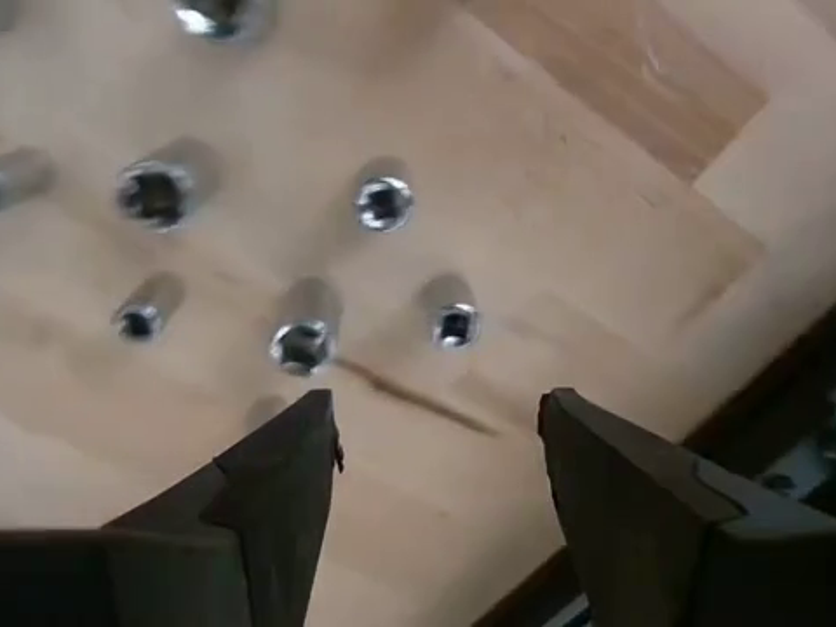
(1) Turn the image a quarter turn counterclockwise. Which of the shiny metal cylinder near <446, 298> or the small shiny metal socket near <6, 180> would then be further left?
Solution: the small shiny metal socket
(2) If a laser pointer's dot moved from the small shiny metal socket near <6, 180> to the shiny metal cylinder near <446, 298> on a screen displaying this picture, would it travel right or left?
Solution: right
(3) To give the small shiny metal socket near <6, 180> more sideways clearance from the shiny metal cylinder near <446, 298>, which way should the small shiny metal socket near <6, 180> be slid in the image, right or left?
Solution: left
